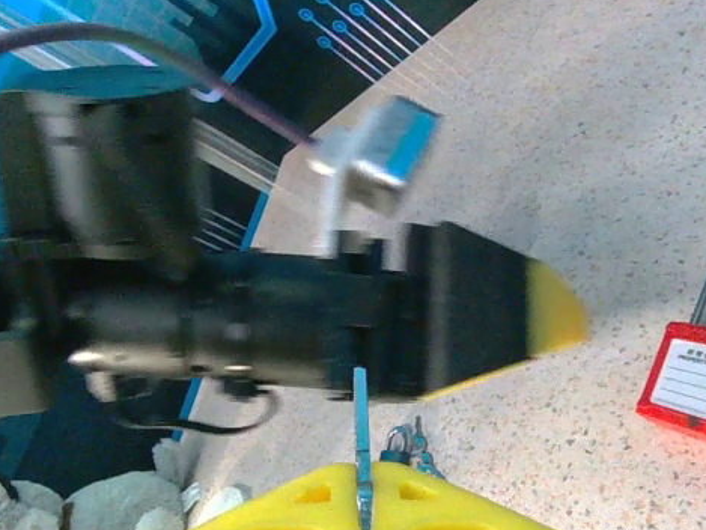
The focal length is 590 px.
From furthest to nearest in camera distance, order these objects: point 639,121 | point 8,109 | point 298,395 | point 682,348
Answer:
1. point 298,395
2. point 639,121
3. point 682,348
4. point 8,109

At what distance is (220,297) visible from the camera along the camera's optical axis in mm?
226

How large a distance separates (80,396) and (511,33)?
27.66 inches

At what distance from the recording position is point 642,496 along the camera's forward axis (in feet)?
0.842

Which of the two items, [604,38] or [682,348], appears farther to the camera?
[604,38]

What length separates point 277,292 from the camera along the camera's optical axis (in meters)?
0.226

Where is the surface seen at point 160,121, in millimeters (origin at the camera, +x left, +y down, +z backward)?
(64, -47, -196)

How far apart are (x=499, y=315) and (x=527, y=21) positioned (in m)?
0.415

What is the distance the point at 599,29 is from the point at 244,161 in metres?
0.675

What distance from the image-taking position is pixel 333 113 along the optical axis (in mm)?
867

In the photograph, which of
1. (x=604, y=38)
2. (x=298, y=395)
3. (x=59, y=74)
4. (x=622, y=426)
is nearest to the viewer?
(x=59, y=74)

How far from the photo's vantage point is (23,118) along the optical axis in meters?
0.191

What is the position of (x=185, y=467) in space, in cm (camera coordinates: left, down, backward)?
(20.1, 24.4, -70.5)

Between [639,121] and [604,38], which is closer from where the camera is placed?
[639,121]

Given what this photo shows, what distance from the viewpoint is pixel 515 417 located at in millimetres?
336

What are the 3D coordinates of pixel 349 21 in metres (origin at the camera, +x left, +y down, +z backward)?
(0.004, -0.292, -0.710)

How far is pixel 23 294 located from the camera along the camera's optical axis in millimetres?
210

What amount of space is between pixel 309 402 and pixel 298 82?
0.476 metres

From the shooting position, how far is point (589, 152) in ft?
1.261

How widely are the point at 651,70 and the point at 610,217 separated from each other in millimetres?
106

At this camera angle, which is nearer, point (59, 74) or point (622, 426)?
point (59, 74)

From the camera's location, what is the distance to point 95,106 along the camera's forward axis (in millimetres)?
183

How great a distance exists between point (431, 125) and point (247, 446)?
0.455 metres
